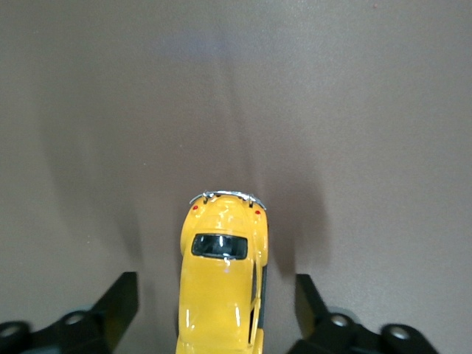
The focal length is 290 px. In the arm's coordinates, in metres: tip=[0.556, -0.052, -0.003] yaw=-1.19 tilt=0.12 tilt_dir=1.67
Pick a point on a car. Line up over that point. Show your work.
Car: at (221, 287)
Where the gripper would land: (218, 282)
Error right in the image ≈ 0.009 m
Error up in the image ≈ 0.016 m
Image right, in the arm's axes = (cos(yaw), sin(yaw)) = (cos(-1.19), sin(-1.19)) = (0.372, -0.928)
Image up, in the arm's axes = (-sin(yaw), cos(yaw)) = (0.928, 0.372)
Move = error right · image right + error up · image up = 0.009 · (0.372, -0.928) + 0.016 · (0.928, 0.372) = (0.018, -0.002) m
Target = tip + move = (0.556, -0.052) + (0.018, -0.002) = (0.574, -0.054) m
Distance to move = √(0.018² + (-0.002)²) = 0.018 m
Lined up already (within 0.02 m)? 0.018 < 0.02, so yes
